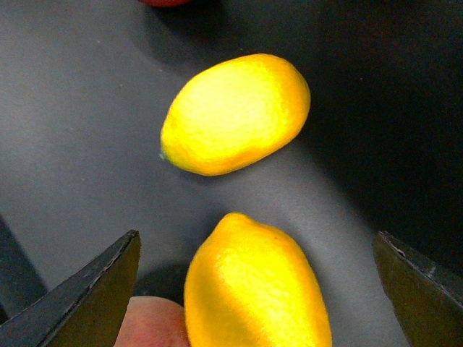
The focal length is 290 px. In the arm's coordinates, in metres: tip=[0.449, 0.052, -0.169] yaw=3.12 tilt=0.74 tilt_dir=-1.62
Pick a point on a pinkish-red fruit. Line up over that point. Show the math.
Pinkish-red fruit: at (147, 322)
Spot straight below the gripper: (247, 241)
Offset right in the picture ~ -0.042 m
Offset up in the picture ~ -0.035 m
Picture right, in the arm's axes = (cos(yaw), sin(yaw)) = (cos(3.12), sin(3.12)) = (-1.000, 0.022)
Picture up, in the arm's axes = (-sin(yaw), cos(yaw)) = (-0.022, -1.000)
Move = offset right * picture right + offset up * picture up = -0.042 * (-1.000, 0.022) + (-0.035) * (-0.022, -1.000) = (0.043, 0.034) m
Target = tip + move = (0.449, 0.052) + (0.043, 0.034) = (0.492, 0.086) m
Length of the move = sqrt(0.043**2 + 0.034**2) = 0.055 m
Lined up to begin with (within 0.02 m)? 0.055 >= 0.02, so no
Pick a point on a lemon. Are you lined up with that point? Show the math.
Lemon: at (257, 285)
Spot straight below the gripper: (247, 241)
Offset right in the picture ~ 0.003 m
Offset up in the picture ~ -0.018 m
Picture right, in the arm's axes = (cos(yaw), sin(yaw)) = (cos(3.12), sin(3.12)) = (-1.000, 0.022)
Picture up, in the arm's axes = (-sin(yaw), cos(yaw)) = (-0.022, -1.000)
Move = offset right * picture right + offset up * picture up = 0.003 * (-1.000, 0.022) + (-0.018) * (-0.022, -1.000) = (-0.003, 0.018) m
Target = tip + move = (0.449, 0.052) + (-0.003, 0.018) = (0.446, 0.070) m
Length of the move = sqrt((-0.003)**2 + 0.018**2) = 0.018 m
Lined up (within 0.02 m)? 0.018 < 0.02, so yes
